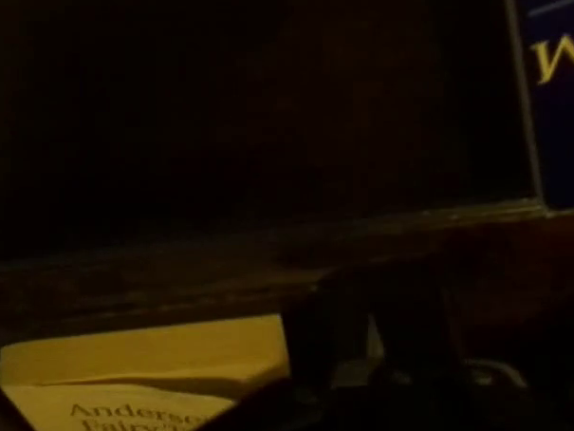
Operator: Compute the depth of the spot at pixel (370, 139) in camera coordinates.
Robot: around 24.4 centimeters
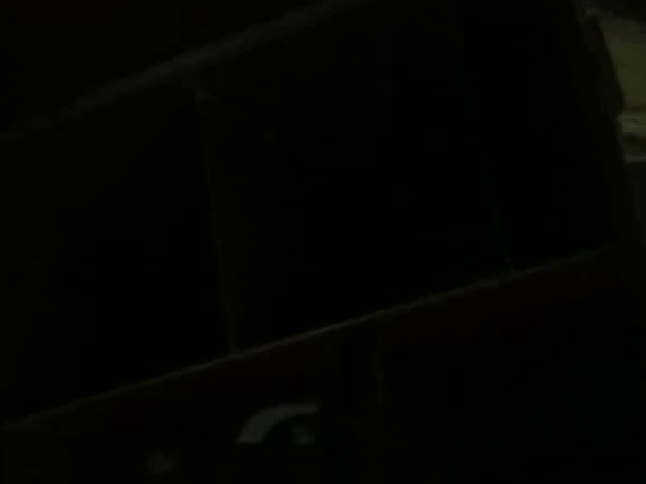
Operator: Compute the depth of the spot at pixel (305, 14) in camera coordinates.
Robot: around 32.3 centimeters
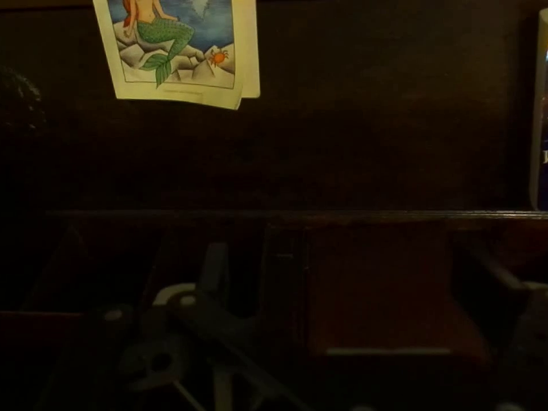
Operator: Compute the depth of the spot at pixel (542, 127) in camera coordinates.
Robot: around 36.8 centimeters
